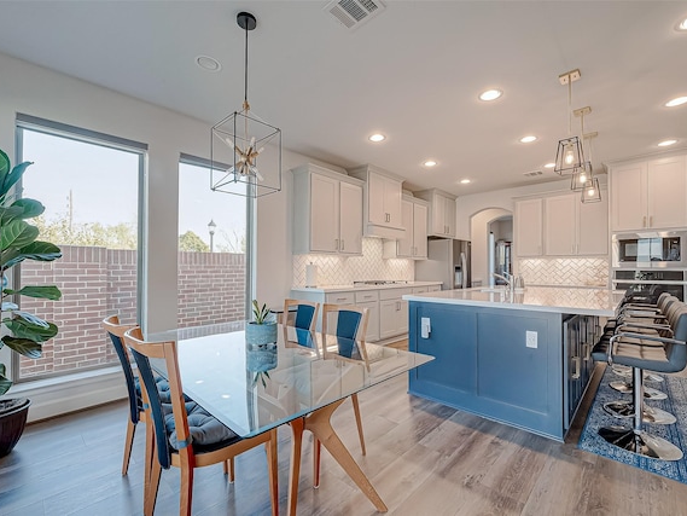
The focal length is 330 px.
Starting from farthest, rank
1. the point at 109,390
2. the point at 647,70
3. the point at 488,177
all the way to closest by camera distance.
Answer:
1. the point at 488,177
2. the point at 109,390
3. the point at 647,70

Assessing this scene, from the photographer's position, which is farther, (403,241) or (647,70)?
(403,241)

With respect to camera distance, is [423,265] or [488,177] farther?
[423,265]

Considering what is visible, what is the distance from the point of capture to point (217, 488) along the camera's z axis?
5.89ft

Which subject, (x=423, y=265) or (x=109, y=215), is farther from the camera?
(x=423, y=265)

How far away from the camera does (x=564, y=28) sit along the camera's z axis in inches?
81.7

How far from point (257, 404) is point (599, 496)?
6.06 feet

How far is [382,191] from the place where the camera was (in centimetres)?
522

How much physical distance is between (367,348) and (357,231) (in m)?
2.97

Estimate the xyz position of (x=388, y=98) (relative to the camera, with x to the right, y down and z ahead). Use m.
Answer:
(0.41, -1.44, 3.00)

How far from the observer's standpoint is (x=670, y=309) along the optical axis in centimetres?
239

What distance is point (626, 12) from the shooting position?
6.35 feet

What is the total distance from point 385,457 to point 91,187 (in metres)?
3.26

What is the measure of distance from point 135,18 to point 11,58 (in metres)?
1.27

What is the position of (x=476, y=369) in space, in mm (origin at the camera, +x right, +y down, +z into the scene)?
(1065, 890, 2634)

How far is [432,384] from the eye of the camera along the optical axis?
291 centimetres

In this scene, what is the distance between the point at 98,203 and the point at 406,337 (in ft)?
14.3

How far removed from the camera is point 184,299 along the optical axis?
3.50m

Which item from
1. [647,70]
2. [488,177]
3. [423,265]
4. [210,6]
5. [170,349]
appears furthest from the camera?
[423,265]

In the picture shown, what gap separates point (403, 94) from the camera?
9.58 ft

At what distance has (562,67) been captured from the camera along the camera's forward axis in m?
2.46

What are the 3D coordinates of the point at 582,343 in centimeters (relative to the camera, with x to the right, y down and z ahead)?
(202, 72, 276)

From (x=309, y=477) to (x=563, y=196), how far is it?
5539mm
